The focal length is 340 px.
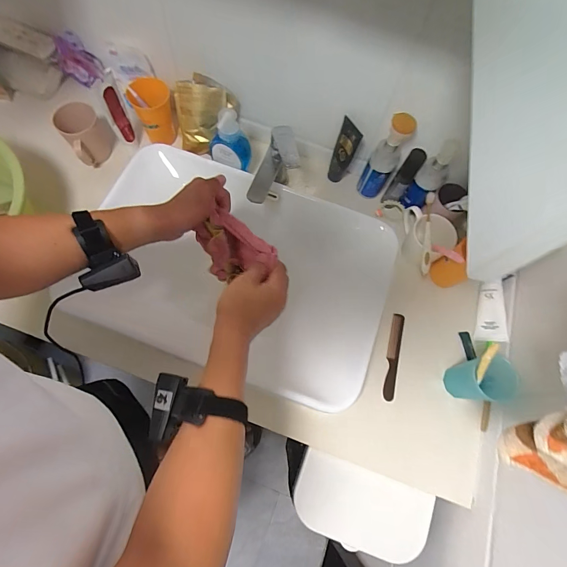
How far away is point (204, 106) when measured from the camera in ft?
2.301

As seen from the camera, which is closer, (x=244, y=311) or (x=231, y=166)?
(x=244, y=311)

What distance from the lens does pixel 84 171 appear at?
0.756 meters

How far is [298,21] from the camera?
1.904ft

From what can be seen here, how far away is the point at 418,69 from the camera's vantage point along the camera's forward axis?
23.81 inches

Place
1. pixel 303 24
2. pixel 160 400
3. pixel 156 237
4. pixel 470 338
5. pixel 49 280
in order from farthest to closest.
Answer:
pixel 470 338 → pixel 303 24 → pixel 156 237 → pixel 49 280 → pixel 160 400

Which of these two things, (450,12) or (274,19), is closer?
(450,12)

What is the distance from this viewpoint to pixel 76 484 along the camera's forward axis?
27.8 cm

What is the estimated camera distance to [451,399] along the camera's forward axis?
2.137 feet

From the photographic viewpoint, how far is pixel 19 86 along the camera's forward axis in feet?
2.537

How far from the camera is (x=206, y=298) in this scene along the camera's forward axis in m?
0.693

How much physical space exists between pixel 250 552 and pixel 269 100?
1476mm

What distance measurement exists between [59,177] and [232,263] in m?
0.541

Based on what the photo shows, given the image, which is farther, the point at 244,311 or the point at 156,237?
the point at 156,237

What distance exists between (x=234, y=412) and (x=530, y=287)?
2.008ft

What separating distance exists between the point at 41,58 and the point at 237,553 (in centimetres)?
154.9

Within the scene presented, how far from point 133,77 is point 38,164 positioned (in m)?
0.288

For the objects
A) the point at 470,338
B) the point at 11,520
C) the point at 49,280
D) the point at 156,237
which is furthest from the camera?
the point at 470,338

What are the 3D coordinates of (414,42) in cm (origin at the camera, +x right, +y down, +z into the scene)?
(21.2, -38.9, 54.4)

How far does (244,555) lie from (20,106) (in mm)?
1504

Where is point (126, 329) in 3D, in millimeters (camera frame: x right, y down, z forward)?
(-278, 81, 595)

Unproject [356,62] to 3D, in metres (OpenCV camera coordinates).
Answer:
(0.145, -0.436, 0.667)

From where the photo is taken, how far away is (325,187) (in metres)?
0.826
